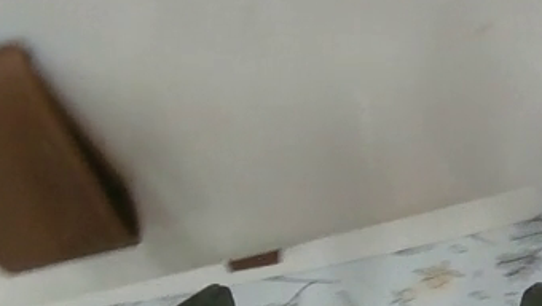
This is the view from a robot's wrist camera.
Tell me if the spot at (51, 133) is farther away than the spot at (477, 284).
Nope.
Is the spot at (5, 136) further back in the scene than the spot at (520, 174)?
Nope.
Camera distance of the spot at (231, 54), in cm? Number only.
9.3
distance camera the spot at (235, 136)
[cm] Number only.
10.5
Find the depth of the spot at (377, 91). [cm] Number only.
10.2
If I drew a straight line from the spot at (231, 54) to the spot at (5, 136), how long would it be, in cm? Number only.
3.0
